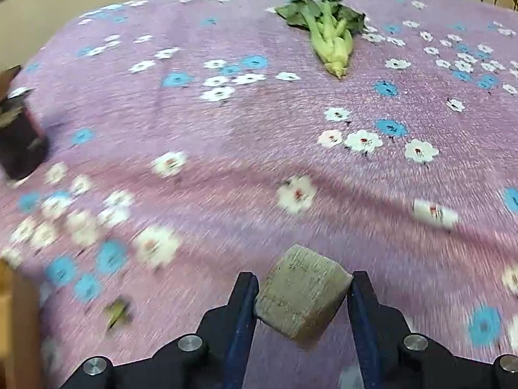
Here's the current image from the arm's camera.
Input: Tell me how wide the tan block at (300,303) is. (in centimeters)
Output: 2.6 centimeters
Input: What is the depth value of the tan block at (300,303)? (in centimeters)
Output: 10.0 centimeters
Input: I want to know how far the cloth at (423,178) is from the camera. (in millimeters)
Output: 211 millimeters
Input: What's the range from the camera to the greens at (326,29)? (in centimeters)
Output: 29.9 centimeters
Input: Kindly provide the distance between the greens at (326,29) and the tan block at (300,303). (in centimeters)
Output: 28.6 centimeters
